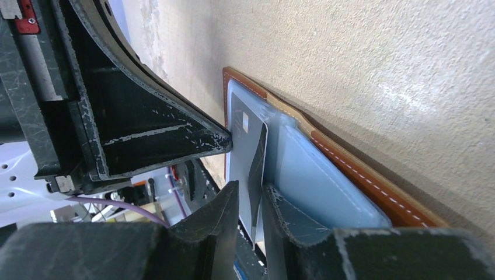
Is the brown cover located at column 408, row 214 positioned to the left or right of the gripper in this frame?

For the brown cover, it's right.

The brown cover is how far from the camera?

Somewhere near 8.0cm.

